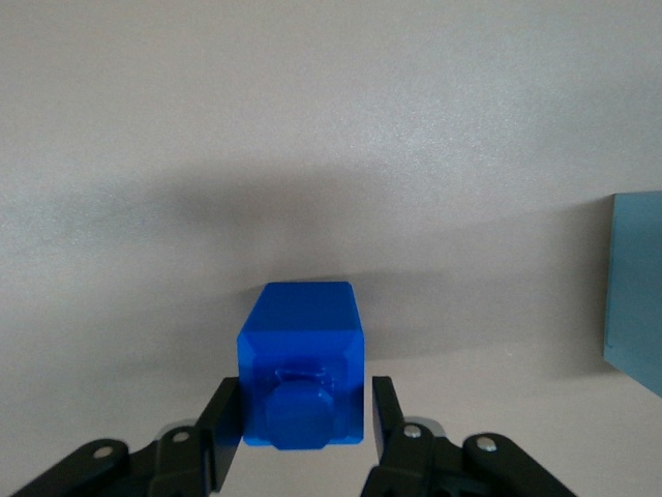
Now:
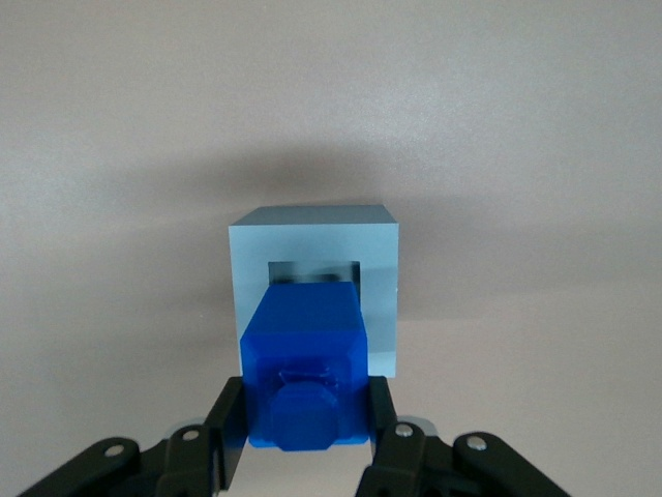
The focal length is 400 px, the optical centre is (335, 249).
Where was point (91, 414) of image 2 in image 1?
out of view
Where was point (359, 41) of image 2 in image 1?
out of view
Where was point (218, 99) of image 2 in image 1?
[574, 44]
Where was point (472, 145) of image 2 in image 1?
out of view
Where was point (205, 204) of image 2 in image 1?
[535, 197]
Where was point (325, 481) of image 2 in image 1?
out of view
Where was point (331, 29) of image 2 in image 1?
out of view
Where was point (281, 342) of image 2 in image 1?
moved
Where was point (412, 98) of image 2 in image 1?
out of view
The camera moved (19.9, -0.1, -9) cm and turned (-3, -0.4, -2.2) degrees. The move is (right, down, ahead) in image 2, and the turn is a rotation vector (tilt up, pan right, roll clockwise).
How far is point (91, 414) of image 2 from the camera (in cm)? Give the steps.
Same point in image 1: out of view, so can't triangulate
Estimated depth: about 33.2 cm
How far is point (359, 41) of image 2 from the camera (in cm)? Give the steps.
Same point in image 1: out of view, so can't triangulate
Estimated depth: about 26.2 cm
